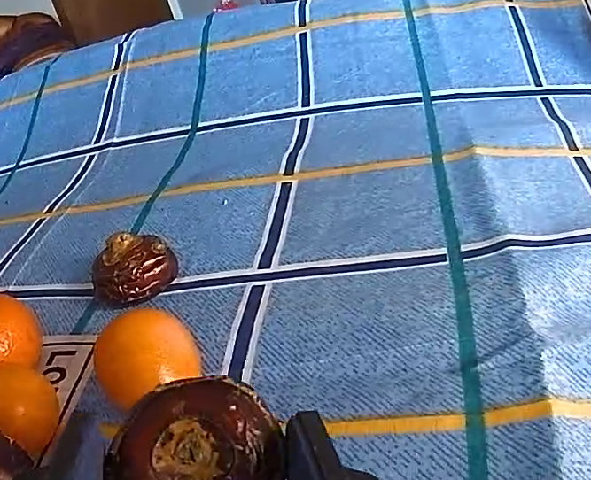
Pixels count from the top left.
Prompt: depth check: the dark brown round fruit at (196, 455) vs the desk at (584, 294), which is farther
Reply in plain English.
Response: The desk is deeper.

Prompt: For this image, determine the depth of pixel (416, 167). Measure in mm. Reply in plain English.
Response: The camera is 266 mm from pixel (416, 167).

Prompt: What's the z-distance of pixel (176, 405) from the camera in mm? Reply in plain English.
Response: 115 mm or so.

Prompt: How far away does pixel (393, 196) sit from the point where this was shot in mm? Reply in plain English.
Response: I'd estimate 250 mm.

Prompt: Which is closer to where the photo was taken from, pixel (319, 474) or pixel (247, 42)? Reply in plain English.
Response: Looks like pixel (319, 474).

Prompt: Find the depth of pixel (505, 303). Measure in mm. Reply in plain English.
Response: Its depth is about 177 mm.

